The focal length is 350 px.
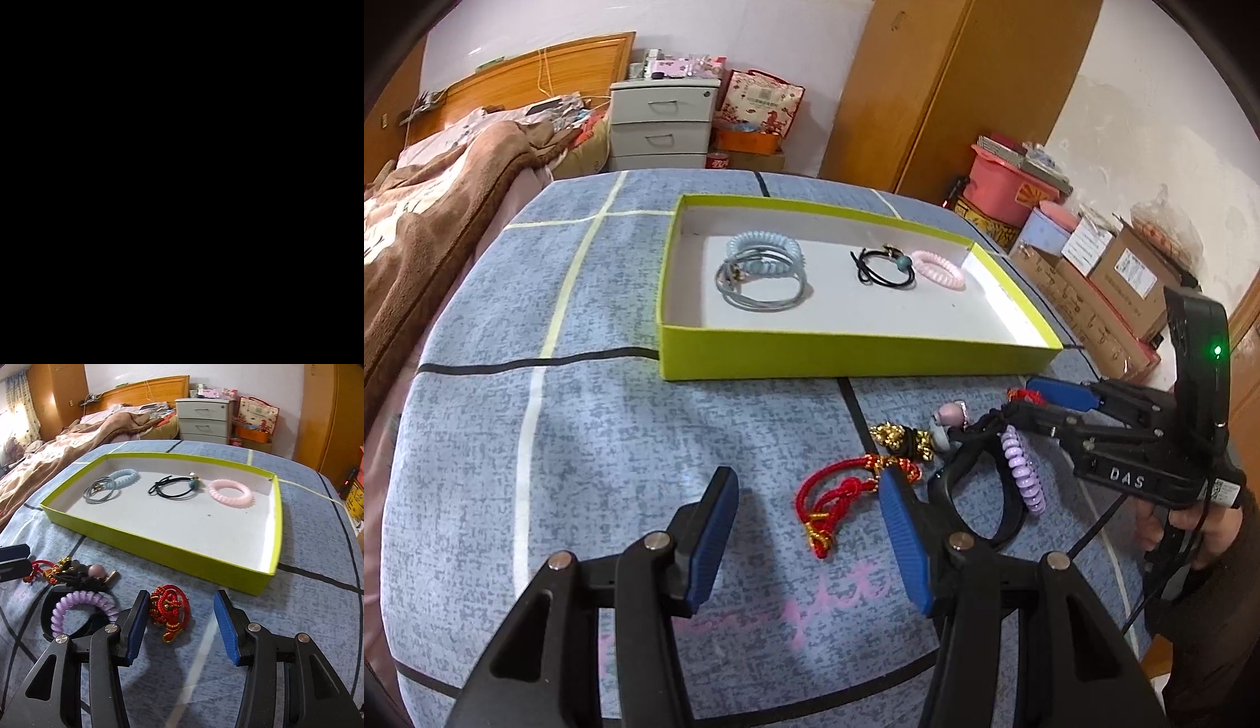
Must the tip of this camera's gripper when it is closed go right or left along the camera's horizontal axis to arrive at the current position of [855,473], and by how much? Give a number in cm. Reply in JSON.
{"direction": "right", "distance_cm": 2.2}

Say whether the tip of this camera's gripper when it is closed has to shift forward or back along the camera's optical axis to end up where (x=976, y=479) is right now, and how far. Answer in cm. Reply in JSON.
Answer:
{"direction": "forward", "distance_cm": 3.1}

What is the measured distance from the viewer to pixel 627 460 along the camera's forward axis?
124 mm

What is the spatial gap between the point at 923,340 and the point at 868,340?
3.1cm

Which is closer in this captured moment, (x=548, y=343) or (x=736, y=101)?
(x=548, y=343)

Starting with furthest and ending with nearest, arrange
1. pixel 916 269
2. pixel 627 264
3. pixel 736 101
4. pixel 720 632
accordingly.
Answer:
pixel 736 101 > pixel 916 269 > pixel 627 264 > pixel 720 632

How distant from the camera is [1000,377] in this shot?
8.70 inches

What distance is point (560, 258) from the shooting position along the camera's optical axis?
0.186 metres

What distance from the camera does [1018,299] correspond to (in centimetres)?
25.8

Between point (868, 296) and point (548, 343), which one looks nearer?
point (548, 343)

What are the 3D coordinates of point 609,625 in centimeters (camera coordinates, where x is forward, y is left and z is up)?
(8.3, 6.8, -8.3)

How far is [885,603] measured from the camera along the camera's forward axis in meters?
0.111

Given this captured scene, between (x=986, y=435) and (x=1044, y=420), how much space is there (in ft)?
0.150

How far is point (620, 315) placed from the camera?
0.168 m

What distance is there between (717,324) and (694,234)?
104mm

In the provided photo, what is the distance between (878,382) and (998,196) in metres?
1.071

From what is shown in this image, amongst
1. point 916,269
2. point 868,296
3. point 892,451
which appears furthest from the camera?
point 916,269

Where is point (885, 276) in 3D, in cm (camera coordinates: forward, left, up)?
(25.7, -6.2, 8.6)

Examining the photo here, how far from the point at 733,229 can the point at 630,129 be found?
45.62 inches

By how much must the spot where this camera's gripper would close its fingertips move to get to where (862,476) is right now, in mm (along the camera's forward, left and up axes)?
(17, -25, -6)

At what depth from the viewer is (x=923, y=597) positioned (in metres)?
0.063

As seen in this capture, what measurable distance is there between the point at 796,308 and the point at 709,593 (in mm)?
167

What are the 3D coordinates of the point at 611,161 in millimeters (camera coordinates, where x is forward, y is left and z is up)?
(932, 731, 837)

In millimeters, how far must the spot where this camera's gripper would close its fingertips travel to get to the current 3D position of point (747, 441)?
31

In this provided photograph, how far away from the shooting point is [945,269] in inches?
11.88

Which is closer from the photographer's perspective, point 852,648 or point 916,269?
point 852,648

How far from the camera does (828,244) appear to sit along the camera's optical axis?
26.8 cm
